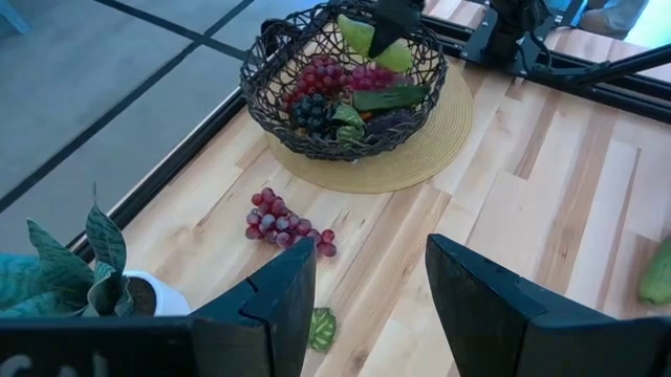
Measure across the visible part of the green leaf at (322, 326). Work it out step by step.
Physical size ≈ 5.0 cm
Opposite edges: (319, 351), (326, 308)
Size in pixels = sqrt((326 - 319)^2 + (351 - 308)^2) = 44 px
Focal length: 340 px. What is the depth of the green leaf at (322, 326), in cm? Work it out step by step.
Distance = focal length * physical size / size in pixels = 340 * 5.0 / 44 = 38.6 cm
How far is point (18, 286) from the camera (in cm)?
29.2
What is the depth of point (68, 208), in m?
1.524
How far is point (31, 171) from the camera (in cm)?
164.8
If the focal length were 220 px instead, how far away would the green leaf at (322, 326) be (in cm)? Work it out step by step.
Distance = focal length * physical size / size in pixels = 220 * 5.0 / 44 = 25.0 cm
